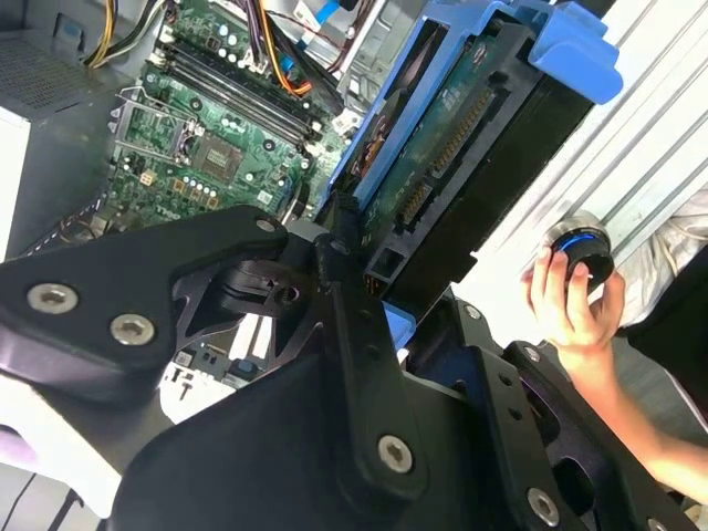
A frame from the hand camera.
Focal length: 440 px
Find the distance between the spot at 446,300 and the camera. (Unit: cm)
12.7 centimetres
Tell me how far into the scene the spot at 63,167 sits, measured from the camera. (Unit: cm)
35.2 centimetres
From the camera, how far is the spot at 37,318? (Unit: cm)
6.1 centimetres
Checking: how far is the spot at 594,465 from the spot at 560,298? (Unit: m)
0.395 metres
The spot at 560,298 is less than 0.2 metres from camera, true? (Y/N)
N
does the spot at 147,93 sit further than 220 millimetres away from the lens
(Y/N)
Y
